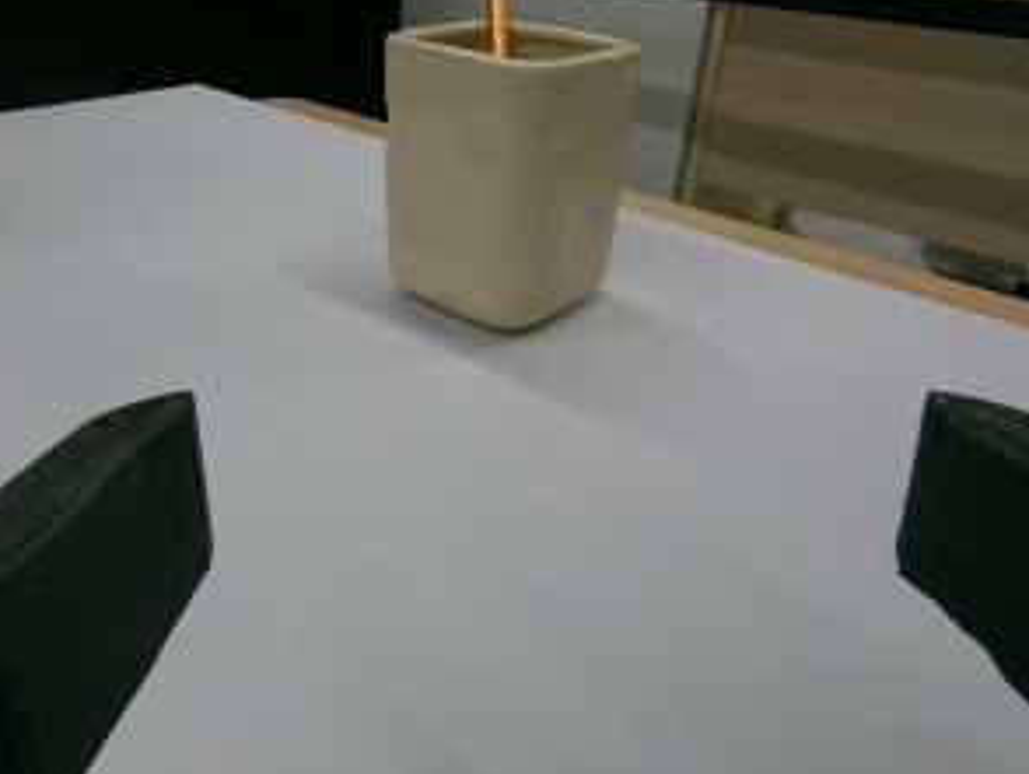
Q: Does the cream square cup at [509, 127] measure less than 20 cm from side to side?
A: Yes
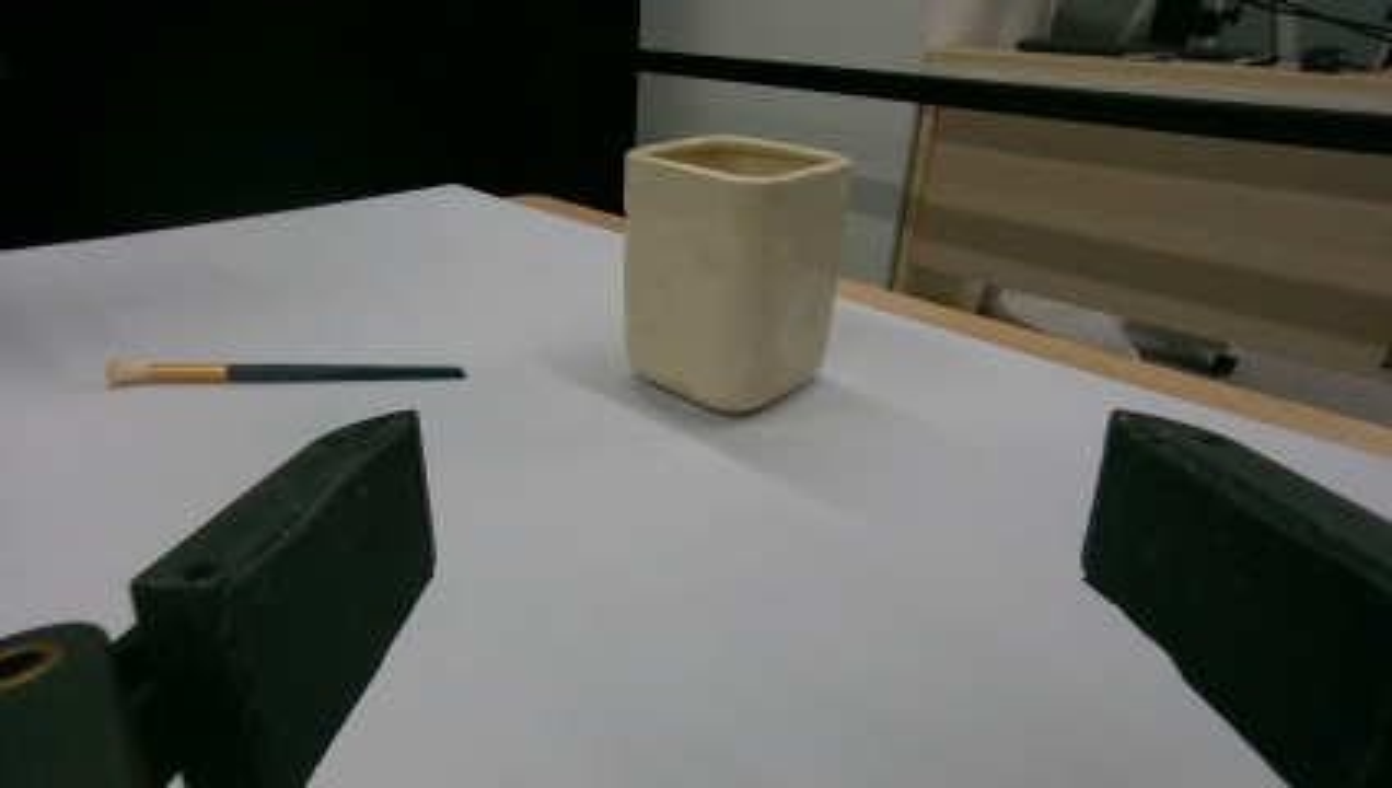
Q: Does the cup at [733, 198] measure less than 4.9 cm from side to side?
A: No
